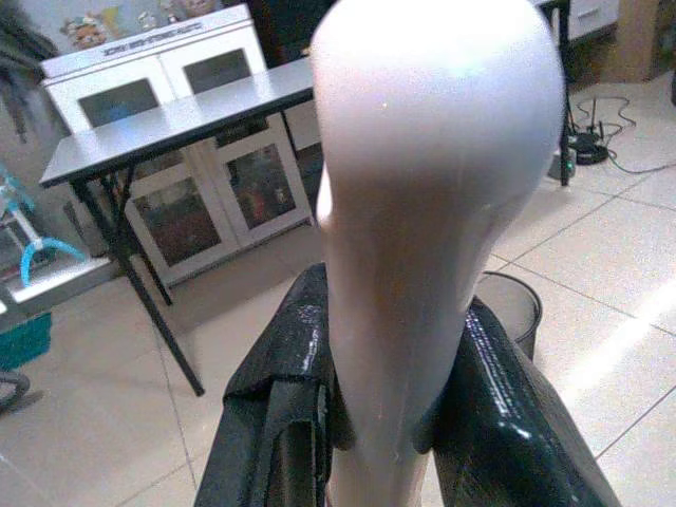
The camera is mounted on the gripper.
Of the pair the spot at pixel (374, 435) and the spot at pixel (145, 45), the one farther out is the spot at pixel (145, 45).
Of the spot at pixel (196, 40) and the spot at pixel (600, 404), the shallower in depth is the spot at pixel (600, 404).
The spot at pixel (95, 144) has a depth from the camera of 101cm.
The camera is separated from the spot at pixel (604, 401) by 83cm.
Seen from the camera, the spot at pixel (47, 57) lies at a depth of 134cm.
The spot at pixel (374, 435) lies at a distance from the spot at pixel (47, 57) of about 170cm.
